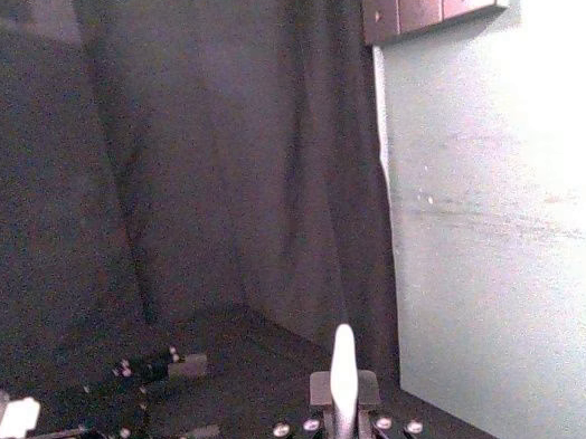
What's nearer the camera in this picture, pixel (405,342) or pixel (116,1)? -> pixel (116,1)
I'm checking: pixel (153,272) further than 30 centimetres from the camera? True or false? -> True.
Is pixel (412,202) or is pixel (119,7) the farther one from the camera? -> pixel (412,202)
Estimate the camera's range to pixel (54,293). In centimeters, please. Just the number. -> 72.2
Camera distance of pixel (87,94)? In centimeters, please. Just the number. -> 69.4
